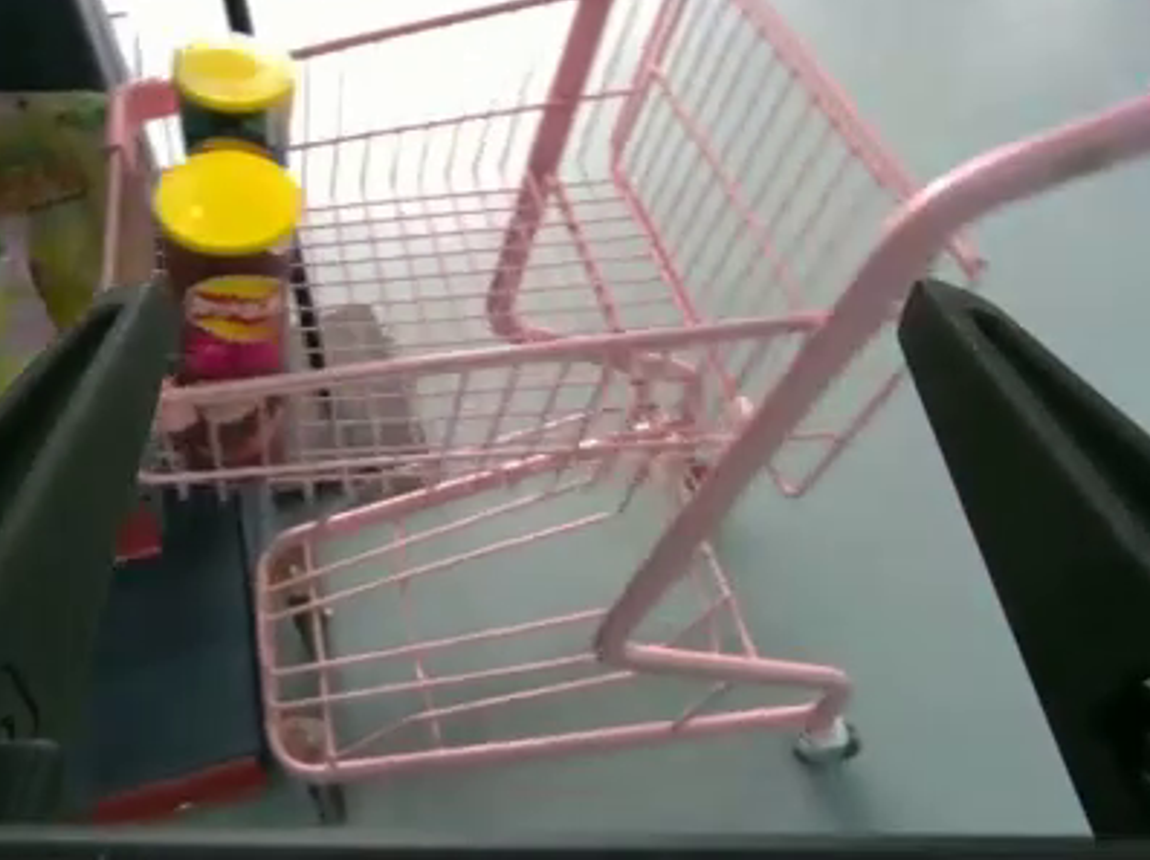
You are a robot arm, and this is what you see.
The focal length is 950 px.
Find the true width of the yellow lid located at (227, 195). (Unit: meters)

Best guess: 0.066 m.

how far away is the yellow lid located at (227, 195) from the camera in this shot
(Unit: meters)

The depth is 0.447 m.

